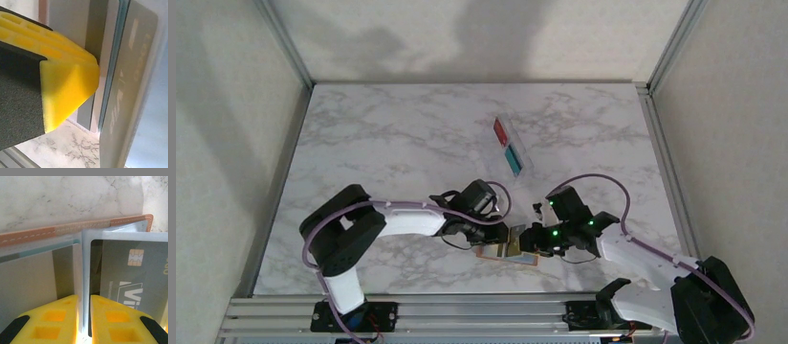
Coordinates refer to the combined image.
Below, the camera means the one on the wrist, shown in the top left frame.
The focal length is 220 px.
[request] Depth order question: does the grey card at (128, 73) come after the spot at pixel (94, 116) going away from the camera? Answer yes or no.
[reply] No
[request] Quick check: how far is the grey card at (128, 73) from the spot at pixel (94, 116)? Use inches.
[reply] 1.8 in
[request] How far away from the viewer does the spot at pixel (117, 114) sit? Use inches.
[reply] 4.6 in
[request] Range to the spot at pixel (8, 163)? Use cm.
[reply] 31.5 cm
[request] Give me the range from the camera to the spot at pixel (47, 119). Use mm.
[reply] 98 mm
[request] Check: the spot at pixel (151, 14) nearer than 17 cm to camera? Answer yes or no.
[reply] Yes
